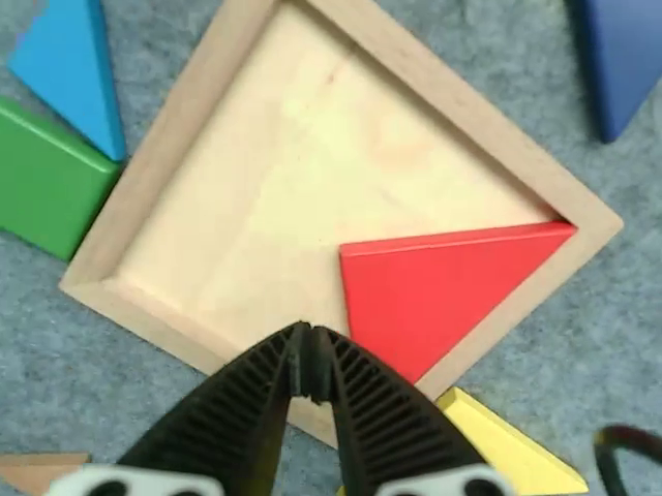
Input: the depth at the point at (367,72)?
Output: Looks like 123 millimeters.
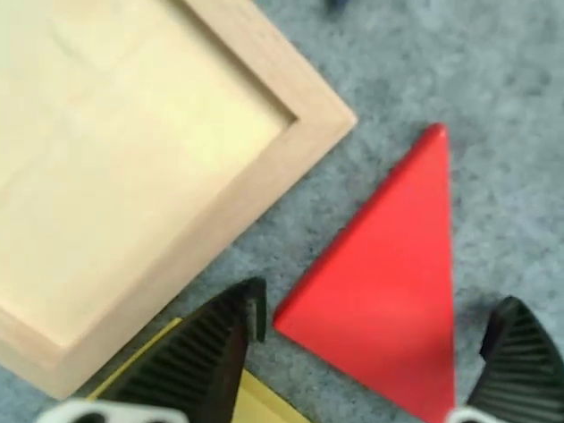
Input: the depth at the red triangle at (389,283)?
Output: Looks like 103 millimeters.
